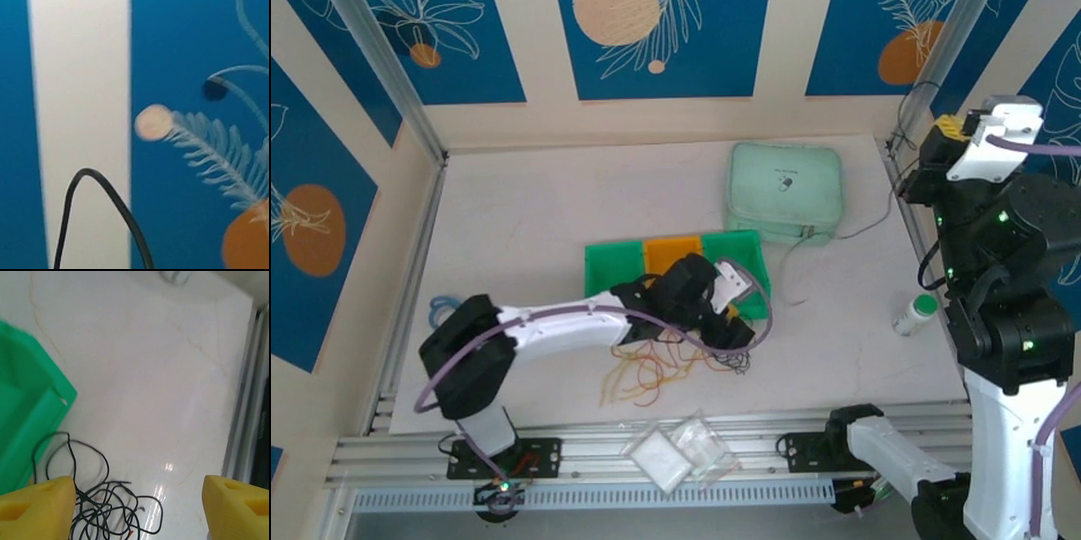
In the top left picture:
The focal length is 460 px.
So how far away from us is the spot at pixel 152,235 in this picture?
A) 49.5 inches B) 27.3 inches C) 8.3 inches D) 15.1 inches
B
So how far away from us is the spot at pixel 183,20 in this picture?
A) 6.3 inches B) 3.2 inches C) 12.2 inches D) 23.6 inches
D
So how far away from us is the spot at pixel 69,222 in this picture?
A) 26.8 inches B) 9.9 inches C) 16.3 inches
A
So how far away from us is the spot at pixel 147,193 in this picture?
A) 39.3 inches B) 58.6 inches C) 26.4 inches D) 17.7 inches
C
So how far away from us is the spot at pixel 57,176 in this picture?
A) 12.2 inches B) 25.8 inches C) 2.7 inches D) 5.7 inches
B
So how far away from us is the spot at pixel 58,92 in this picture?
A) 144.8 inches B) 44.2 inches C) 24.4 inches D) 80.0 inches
C
